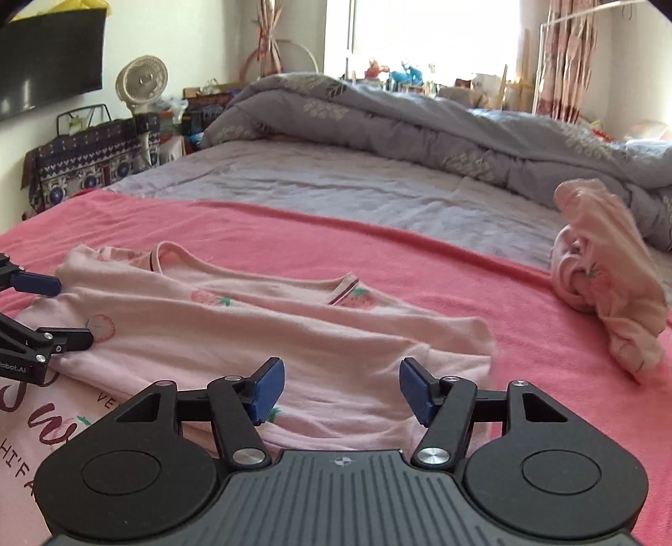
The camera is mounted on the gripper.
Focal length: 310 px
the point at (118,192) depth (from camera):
0.500 metres
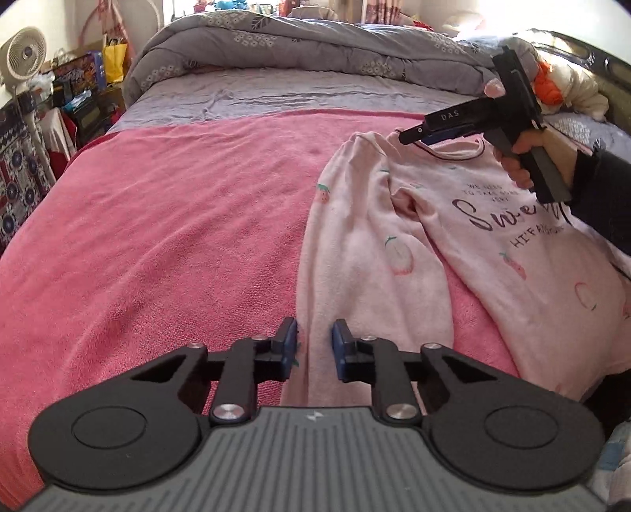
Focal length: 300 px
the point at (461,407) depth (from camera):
0.057 metres
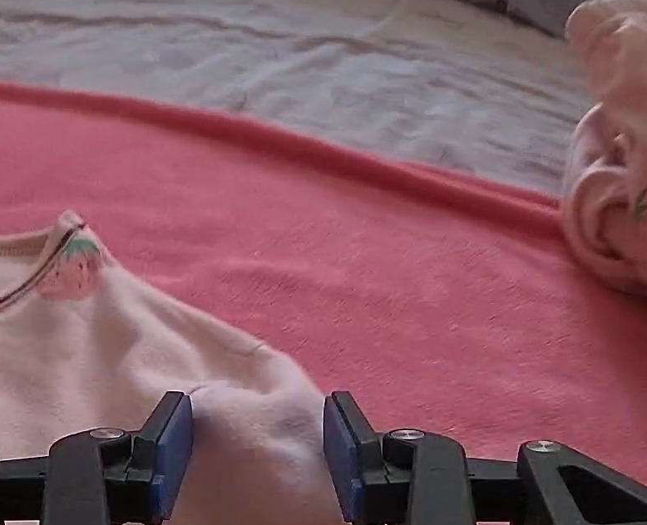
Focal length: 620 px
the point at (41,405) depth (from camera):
0.178 metres
